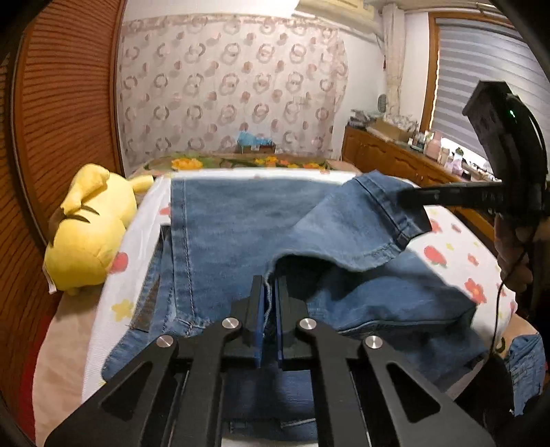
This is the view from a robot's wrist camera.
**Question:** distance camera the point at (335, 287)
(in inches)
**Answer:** 5.9 in or so.

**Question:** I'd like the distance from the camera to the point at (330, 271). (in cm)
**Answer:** That's 15.2 cm.

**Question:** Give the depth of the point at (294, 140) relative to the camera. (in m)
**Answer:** About 1.928 m.

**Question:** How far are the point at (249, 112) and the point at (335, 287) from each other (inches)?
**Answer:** Somewhere around 76.4 in.

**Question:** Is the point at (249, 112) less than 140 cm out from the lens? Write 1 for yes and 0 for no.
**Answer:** 0

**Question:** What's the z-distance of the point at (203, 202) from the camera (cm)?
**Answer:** It's 19.6 cm away.

